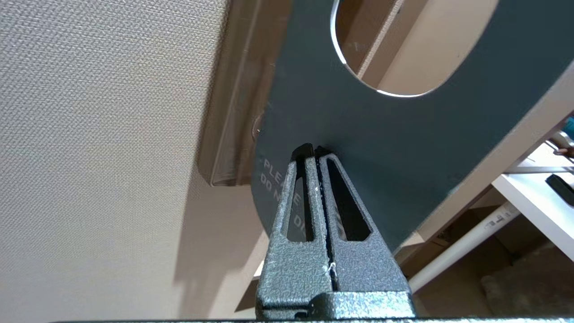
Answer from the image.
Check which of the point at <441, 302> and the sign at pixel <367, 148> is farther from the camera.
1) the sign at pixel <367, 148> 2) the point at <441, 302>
2
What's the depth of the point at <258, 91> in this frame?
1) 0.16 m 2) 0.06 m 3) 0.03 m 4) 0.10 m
1
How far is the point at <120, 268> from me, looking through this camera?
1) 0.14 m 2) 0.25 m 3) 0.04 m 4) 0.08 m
2
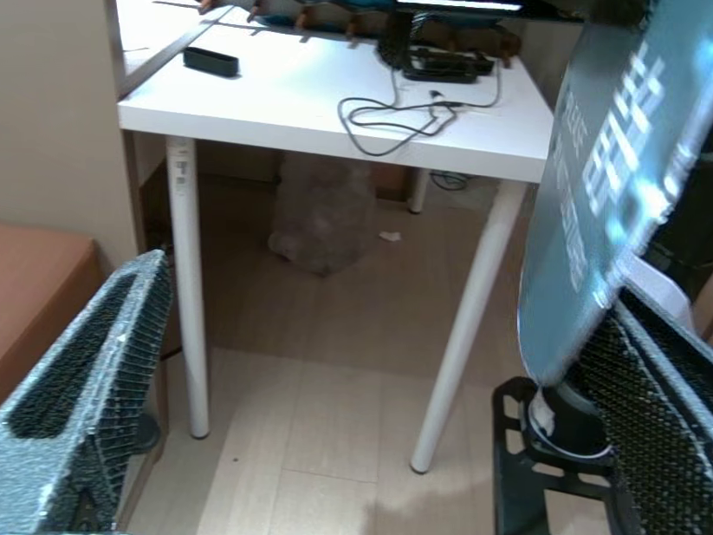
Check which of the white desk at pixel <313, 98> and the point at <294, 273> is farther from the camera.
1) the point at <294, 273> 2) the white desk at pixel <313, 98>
1
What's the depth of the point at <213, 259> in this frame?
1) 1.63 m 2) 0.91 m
1
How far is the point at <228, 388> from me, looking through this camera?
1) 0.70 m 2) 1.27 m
2
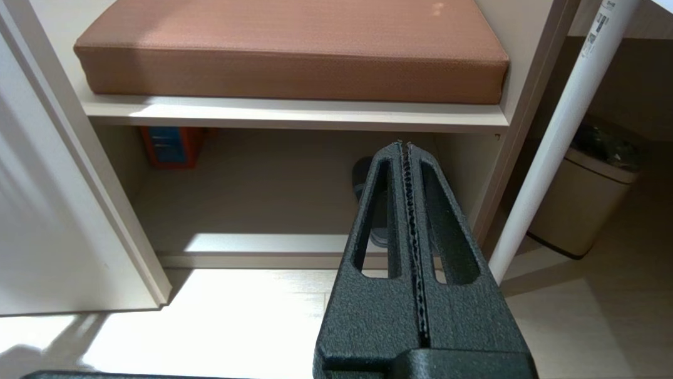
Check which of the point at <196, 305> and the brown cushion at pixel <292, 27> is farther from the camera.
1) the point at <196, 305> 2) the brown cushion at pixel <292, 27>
1
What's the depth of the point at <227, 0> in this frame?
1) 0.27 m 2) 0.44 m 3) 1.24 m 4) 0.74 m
4
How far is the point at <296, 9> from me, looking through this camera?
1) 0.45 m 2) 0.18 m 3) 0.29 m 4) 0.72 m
4
